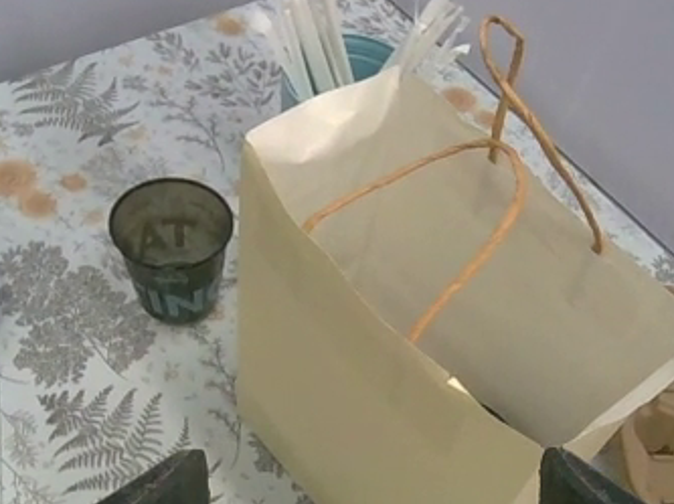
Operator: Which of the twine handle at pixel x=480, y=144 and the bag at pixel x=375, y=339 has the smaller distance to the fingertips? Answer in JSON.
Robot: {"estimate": "bag"}
